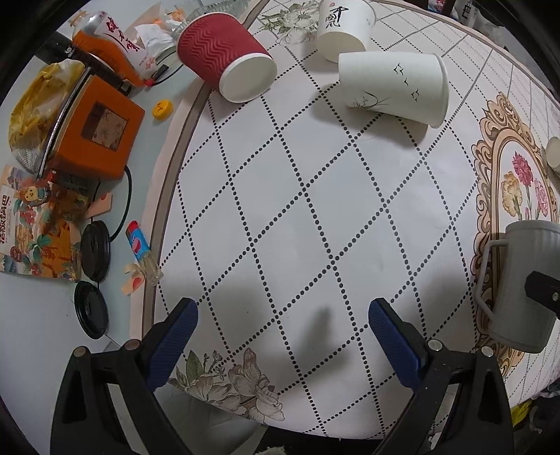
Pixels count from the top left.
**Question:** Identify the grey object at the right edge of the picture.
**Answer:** It is a grey mug with a handle.

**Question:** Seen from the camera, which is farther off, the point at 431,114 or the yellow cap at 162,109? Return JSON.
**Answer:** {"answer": "yellow cap at 162,109"}

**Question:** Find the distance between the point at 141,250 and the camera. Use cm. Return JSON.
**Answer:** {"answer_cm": 20.2}

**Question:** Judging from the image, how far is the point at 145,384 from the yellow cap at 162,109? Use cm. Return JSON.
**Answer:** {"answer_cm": 30.3}

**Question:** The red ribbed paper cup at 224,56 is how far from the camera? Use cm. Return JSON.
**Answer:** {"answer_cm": 14.0}

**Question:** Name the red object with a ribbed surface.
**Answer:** A paper cup

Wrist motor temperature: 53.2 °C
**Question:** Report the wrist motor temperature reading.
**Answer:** 53.2 °C

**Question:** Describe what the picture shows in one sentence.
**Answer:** A black gripper reaches over a white table covering with a dotted diamond pattern and flower prints, with several cups lying or standing around it and assorted clutter on a ledge at the left.

